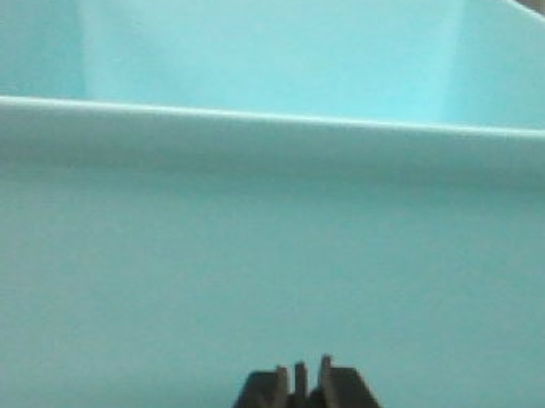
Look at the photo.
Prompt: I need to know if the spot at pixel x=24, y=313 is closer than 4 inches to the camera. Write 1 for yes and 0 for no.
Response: 0

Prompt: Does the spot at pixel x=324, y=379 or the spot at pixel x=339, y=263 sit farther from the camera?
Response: The spot at pixel x=339, y=263 sits farther back.

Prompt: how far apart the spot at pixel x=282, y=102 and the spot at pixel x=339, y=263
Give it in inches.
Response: About 12.0 inches.

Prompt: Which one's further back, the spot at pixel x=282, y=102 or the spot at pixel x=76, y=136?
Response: I think the spot at pixel x=282, y=102.

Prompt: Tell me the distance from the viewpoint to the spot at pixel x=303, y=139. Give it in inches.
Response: Estimated at 7.2 inches.

